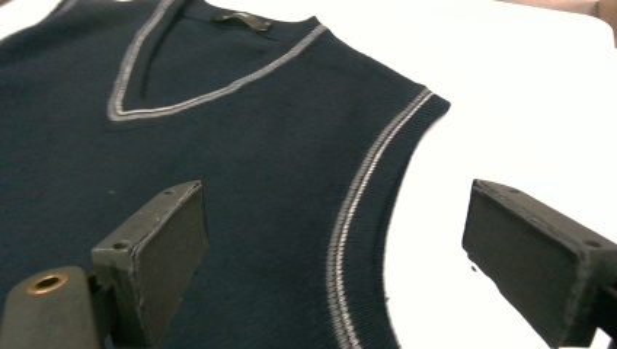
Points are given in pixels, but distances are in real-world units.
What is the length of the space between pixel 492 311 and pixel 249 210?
0.430ft

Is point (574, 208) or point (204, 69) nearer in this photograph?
point (574, 208)

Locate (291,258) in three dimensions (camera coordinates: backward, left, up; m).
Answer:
(-0.163, 0.008, -0.043)

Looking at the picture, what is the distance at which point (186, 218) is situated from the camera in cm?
8.6

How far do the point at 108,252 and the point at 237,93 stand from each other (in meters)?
0.197

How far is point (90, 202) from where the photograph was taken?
190 millimetres

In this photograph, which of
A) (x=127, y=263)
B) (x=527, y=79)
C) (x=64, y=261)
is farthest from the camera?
(x=527, y=79)

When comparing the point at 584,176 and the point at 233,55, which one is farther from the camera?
the point at 233,55

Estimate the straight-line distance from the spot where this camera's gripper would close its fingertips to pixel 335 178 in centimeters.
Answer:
8.0

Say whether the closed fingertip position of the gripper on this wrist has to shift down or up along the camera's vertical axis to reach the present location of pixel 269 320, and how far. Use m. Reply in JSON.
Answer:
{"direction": "down", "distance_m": 0.061}

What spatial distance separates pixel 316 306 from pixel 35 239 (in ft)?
0.533

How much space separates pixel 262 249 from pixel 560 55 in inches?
11.10

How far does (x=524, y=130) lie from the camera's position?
21.0cm

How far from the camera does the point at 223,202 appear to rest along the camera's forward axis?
0.609 ft

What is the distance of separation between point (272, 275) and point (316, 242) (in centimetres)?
2.8

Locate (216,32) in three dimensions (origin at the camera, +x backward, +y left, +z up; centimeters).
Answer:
(-30.0, 8.7, 13.5)

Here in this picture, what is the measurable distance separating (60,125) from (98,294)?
0.230 metres

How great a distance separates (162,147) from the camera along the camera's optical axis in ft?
0.702

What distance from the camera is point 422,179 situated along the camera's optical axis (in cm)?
19.0

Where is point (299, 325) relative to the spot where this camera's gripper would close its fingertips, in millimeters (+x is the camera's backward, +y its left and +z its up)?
(-31, 13, -62)

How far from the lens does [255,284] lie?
0.512 ft

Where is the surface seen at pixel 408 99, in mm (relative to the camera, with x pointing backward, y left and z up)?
(-232, -73, 55)

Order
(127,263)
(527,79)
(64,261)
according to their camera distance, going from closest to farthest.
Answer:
(127,263) < (64,261) < (527,79)

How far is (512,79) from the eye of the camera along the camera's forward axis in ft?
0.792

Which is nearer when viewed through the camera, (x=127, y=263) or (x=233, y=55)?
(x=127, y=263)

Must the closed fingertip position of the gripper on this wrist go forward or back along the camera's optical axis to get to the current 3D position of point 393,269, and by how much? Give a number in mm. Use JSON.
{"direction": "forward", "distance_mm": 45}

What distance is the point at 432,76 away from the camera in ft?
0.810
